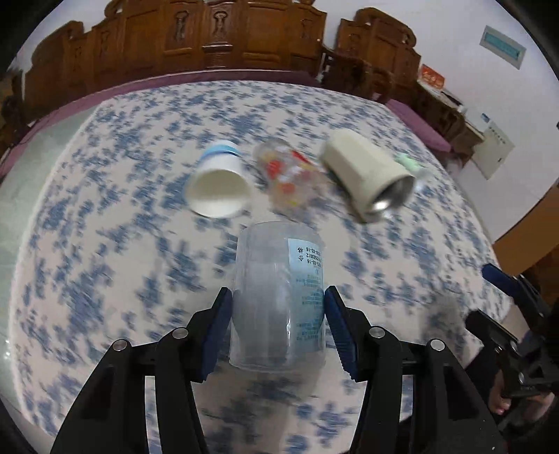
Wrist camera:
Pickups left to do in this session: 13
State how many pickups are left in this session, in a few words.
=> 13 pickups left
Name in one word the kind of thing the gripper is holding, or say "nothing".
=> Container
Tell me the distance from the viewpoint to the spot at pixel (169, 350). No need to be exact. Tell me briefly.
=> Maybe 6 cm.
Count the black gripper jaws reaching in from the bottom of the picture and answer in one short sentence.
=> There are two black gripper jaws.
So which is further, the spot at pixel (360, 338) or the spot at pixel (412, 221)? Tell me briefly.
=> The farther one is the spot at pixel (412, 221).
Depth estimate for the spot at pixel (223, 56), please. No need to be exact. Tell me briefly.
=> Looks like 83 cm.
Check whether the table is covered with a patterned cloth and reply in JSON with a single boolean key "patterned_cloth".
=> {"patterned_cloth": true}
Check which of the bench at pixel (105, 244) and the spot at pixel (267, 224) is farther from the camera. Tell me briefly.
=> The more distant is the bench at pixel (105, 244).
